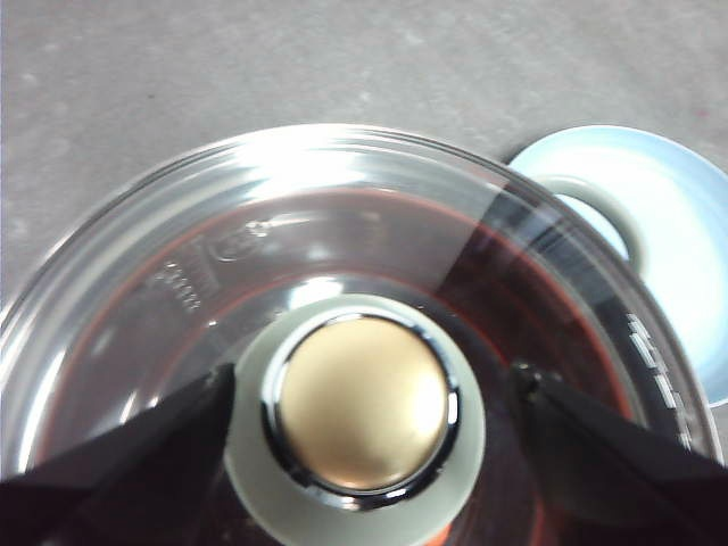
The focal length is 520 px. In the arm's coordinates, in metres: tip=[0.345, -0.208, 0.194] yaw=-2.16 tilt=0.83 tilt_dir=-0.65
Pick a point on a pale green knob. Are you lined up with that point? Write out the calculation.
Pale green knob: at (362, 411)
Where the gripper would land if lowered vertically: (372, 378)
Error right in the image: about -0.004 m
Error up in the image: about -0.011 m
Image right, in the arm's axes = (cos(yaw), sin(yaw)) = (cos(-2.16), sin(-2.16)) = (-0.556, -0.831)
Image up, in the arm's axes = (-sin(yaw), cos(yaw)) = (0.831, -0.556)
Move = error right * image right + error up * image up = -0.004 * (-0.556, -0.831) + (-0.011) * (0.831, -0.556) = (-0.007, 0.009) m
Goal = tip + move = (0.345, -0.208) + (-0.007, 0.009) = (0.338, -0.199) m
Distance to move = sqrt((-0.007)^2 + 0.009^2) = 0.011 m
Lined up (within 0.02 m)? 0.011 < 0.02, so yes
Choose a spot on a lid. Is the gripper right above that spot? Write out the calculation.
Lid: at (341, 217)
Where the gripper would land if lowered vertically: (372, 378)
Error right in the image: about -0.010 m
Error up in the image: about 0.086 m
Image right, in the arm's axes = (cos(yaw), sin(yaw)) = (cos(-2.16), sin(-2.16)) = (-0.556, -0.831)
Image up, in the arm's axes = (-sin(yaw), cos(yaw)) = (0.831, -0.556)
Move = error right * image right + error up * image up = -0.010 * (-0.556, -0.831) + 0.086 * (0.831, -0.556) = (0.077, -0.040) m
Goal = tip + move = (0.345, -0.208) + (0.077, -0.040) = (0.422, -0.248) m
Distance to move = sqrt(0.077^2 + (-0.040)^2) = 0.087 m
Lined up (within 0.02 m)? 0.087 >= 0.02, so no
